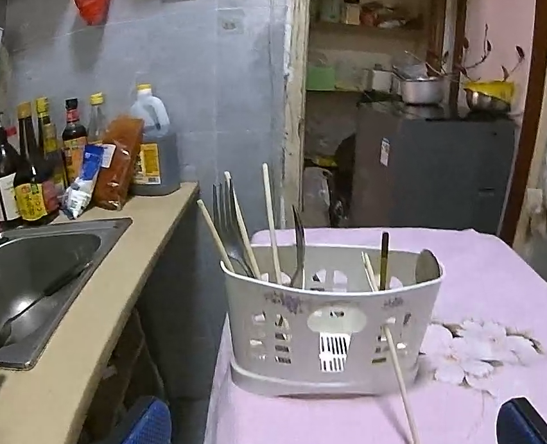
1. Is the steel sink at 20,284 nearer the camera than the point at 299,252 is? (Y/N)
N
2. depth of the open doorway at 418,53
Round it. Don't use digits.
two hundred three centimetres
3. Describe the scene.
A white plastic holder with chopsticks and other utensils stands on a table with a pink floral cover. To the left is a counter with a metal sink and several bottles. Behind, an opening leads to an area with a dark cabinet and pots.
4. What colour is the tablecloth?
The tablecloth is pink with a pale floral pattern.
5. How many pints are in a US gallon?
Eight pints.
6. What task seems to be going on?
It looks like utensils are being sorted into or taken out of a holder.
